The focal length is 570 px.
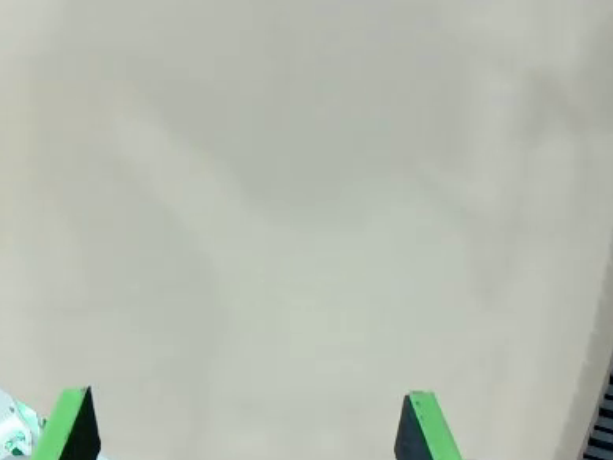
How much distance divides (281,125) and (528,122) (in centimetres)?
12.5

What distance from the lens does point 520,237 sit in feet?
0.788

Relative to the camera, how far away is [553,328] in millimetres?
240

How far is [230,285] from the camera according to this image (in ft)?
1.080

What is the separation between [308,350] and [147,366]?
14.0cm

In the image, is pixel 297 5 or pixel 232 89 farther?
pixel 232 89

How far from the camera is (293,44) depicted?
0.895ft

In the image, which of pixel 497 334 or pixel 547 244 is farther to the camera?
pixel 497 334

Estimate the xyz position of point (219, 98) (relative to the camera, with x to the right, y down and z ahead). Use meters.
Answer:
(-0.047, -0.073, 0.302)

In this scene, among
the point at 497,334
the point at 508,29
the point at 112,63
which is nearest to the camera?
the point at 508,29

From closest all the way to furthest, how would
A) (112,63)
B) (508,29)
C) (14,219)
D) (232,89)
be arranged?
(508,29), (232,89), (112,63), (14,219)

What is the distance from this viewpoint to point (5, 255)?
17.89 inches

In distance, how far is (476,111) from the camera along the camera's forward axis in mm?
237

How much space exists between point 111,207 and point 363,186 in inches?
7.28

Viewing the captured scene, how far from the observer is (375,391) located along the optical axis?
0.970ft

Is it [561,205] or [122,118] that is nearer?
[561,205]

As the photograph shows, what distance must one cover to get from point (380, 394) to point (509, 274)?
0.099 metres

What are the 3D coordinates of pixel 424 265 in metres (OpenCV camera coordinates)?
(0.057, 0.017, 0.266)

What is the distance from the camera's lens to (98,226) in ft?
1.240

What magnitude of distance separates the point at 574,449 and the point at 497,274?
9.9 cm

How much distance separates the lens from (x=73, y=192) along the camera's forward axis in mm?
384

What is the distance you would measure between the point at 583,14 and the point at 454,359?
0.562 ft

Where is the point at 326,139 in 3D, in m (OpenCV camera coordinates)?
(0.011, -0.045, 0.276)
